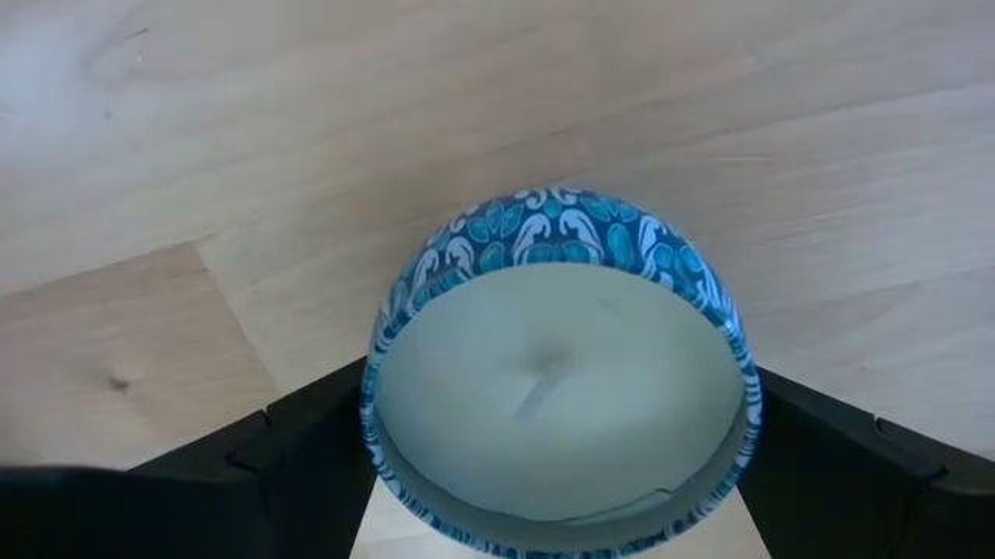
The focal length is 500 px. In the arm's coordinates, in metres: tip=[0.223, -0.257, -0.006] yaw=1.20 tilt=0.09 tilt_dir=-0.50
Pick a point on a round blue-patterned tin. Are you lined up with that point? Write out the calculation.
Round blue-patterned tin: at (558, 373)
Where the gripper would land: (548, 371)
Error right in the picture ~ 0.000 m
Error up in the picture ~ 0.015 m
Picture right, in the arm's axes = (cos(yaw), sin(yaw)) = (cos(1.20), sin(1.20)) = (0.362, 0.932)
Picture up, in the arm's axes = (-sin(yaw), cos(yaw)) = (-0.932, 0.362)
Move = error right * picture right + error up * picture up = 0.000 * (0.362, 0.932) + 0.015 * (-0.932, 0.362) = (-0.014, 0.005) m
Goal = tip + move = (0.223, -0.257) + (-0.014, 0.005) = (0.209, -0.252) m
Distance to move = sqrt((-0.014)**2 + 0.005**2) = 0.015 m
Lined up (within 0.02 m)? 0.015 < 0.02, so yes
